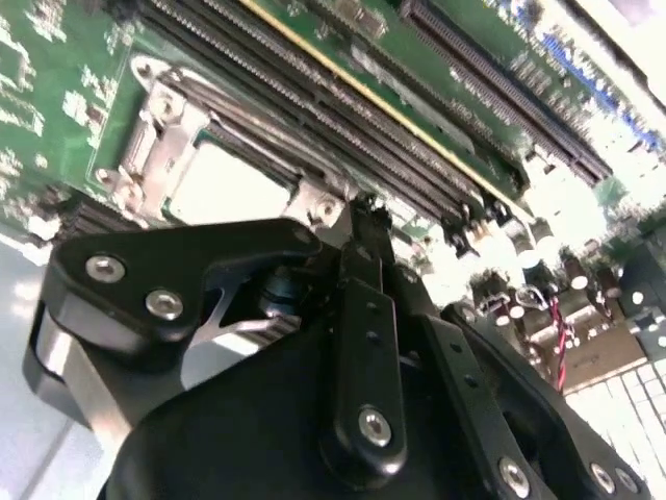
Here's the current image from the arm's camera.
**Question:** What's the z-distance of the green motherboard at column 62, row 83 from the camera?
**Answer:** 5.8 in

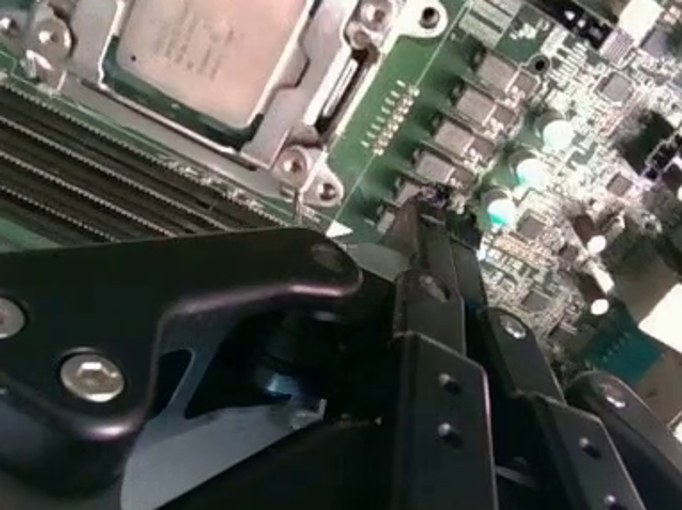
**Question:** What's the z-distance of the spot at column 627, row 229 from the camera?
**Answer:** 8.2 in

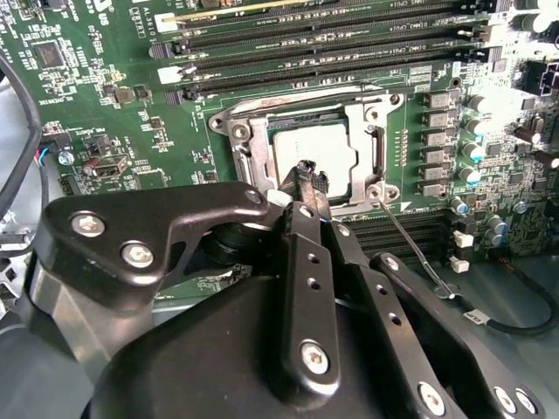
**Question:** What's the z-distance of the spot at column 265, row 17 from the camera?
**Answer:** 6.2 in

